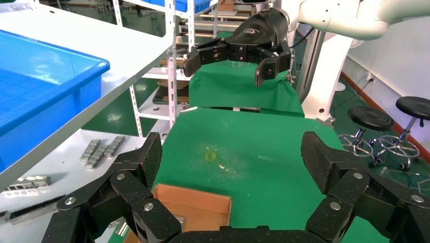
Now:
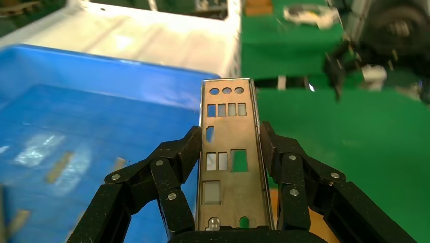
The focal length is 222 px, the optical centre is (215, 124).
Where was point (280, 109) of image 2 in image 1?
[209, 124]
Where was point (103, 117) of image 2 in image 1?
out of view
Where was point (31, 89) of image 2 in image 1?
out of view
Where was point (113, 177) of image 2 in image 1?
on the gripper
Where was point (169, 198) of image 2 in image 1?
on the gripper
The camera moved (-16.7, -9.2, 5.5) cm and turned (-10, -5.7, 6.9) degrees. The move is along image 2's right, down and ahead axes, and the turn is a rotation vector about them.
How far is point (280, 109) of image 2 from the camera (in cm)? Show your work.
In image 1: (209, 124)
Lens distortion: small
Without the rotation = (209, 124) rotated by (10, 5.7, -6.9) degrees = (229, 84)
Shift in x = 229 - 280 = -51 px
Pixels from centre = 229 - 215 = 14 px
Depth = (focal length * move right - pixels from centre * move ahead) / shift = (222 * (-16.7) - 14 * 5.5) / (-51) = (-3707.4 - 77) / (-51) = -3784.4 / (-51) = 74.2 cm
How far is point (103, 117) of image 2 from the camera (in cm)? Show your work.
In image 1: out of view, so can't triangulate
Depth by eye ≈ 34.8 cm
